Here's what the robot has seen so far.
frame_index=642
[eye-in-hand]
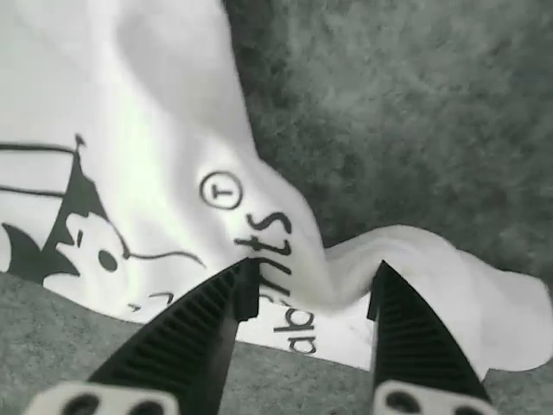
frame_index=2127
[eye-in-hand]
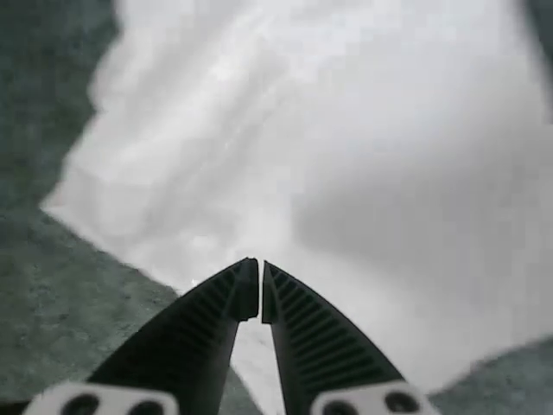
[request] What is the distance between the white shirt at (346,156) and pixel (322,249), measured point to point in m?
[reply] 0.043
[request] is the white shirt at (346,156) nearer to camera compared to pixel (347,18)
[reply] no
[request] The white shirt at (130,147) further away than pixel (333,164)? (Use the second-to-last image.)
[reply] no
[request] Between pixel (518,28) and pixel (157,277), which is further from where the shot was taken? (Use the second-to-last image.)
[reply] pixel (157,277)
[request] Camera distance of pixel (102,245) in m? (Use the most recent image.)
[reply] 0.173
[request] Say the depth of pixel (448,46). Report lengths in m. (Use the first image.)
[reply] 0.131
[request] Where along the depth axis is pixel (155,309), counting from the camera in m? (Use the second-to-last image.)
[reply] 0.161
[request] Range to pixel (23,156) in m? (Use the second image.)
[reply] 0.152
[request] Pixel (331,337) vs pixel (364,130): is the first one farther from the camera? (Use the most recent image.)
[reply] no
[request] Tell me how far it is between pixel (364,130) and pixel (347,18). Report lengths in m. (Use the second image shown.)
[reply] 0.036
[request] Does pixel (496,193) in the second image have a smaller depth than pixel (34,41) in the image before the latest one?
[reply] no
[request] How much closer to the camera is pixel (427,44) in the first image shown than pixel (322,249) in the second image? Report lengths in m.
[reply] 0.032
